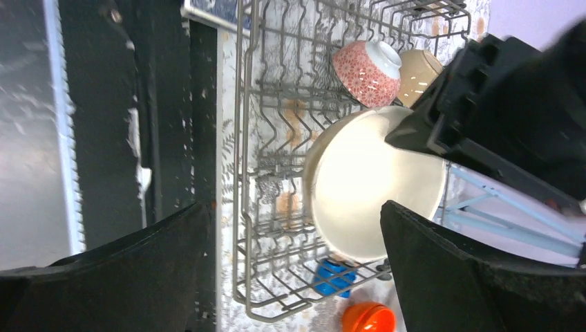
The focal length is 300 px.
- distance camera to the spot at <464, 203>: 32.0in
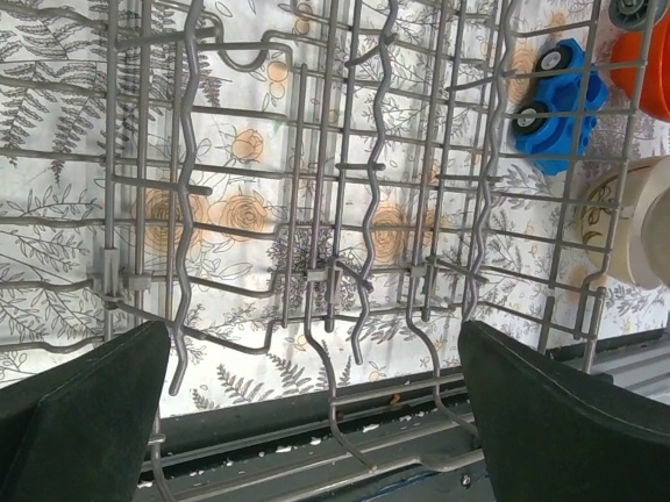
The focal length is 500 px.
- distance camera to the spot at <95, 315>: 9.6in
